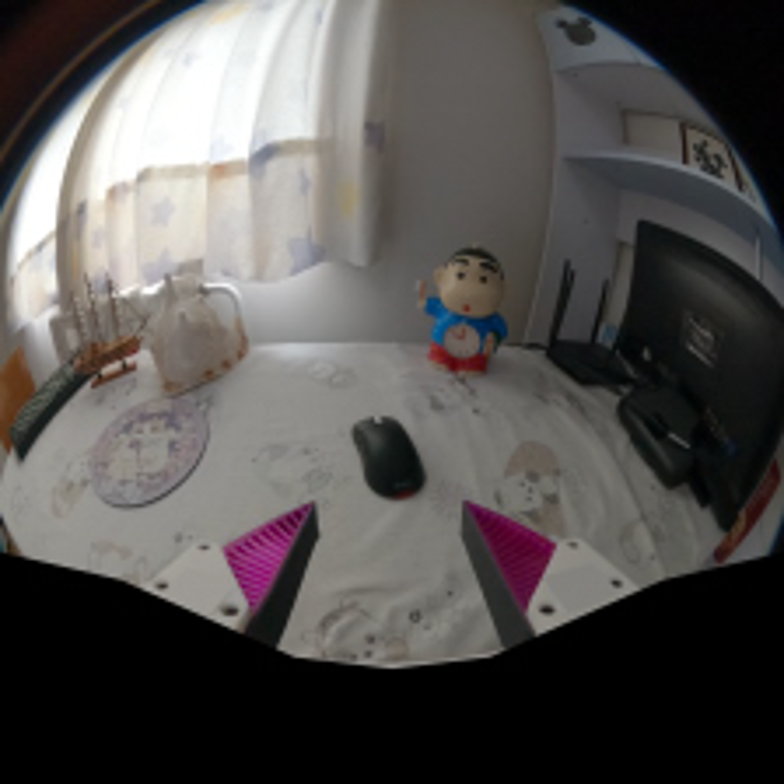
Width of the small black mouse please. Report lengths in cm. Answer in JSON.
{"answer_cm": 5.9}
